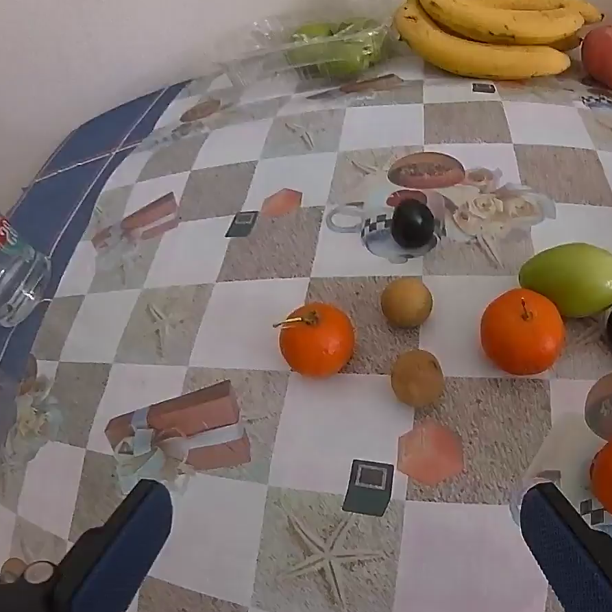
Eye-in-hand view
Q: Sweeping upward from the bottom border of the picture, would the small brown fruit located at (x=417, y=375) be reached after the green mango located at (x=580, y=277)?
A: no
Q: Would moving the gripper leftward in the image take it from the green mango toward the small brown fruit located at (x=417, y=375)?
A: yes
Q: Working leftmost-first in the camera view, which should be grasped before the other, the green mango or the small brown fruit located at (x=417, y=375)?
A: the small brown fruit
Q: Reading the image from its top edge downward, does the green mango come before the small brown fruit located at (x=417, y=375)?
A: yes
